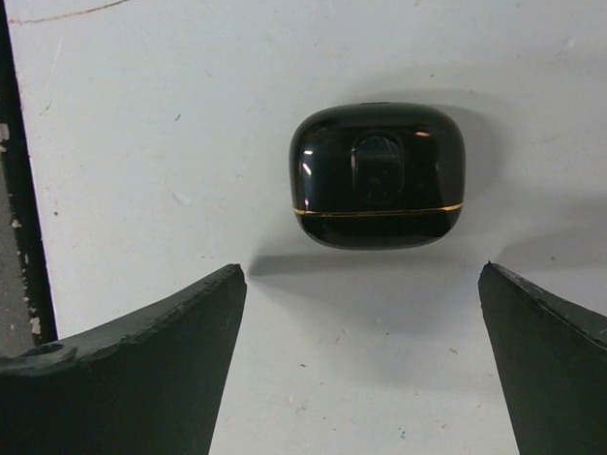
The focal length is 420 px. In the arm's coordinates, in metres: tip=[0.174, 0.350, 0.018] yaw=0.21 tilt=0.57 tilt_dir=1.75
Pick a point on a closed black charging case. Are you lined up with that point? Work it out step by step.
Closed black charging case: pixel (378, 175)
Where the gripper would land: (361, 266)
Gap right in the image ≈ 0.004 m
Gap up in the image ≈ 0.040 m
Image right, in the arm's axes = (cos(yaw), sin(yaw)) = (cos(0.21), sin(0.21)) = (0.978, 0.208)
Image up, in the arm's axes = (-sin(yaw), cos(yaw)) = (-0.208, 0.978)
Move = gap right * image right + gap up * image up = 0.004 * (0.978, 0.208) + 0.040 * (-0.208, 0.978) = (-0.004, 0.040) m
Target = tip + move = (0.174, 0.350) + (-0.004, 0.040) = (0.170, 0.390) m
Distance to move = sqrt((-0.004)^2 + 0.040^2) = 0.040 m
Lined up (within 0.02 m)? 0.040 >= 0.02, so no
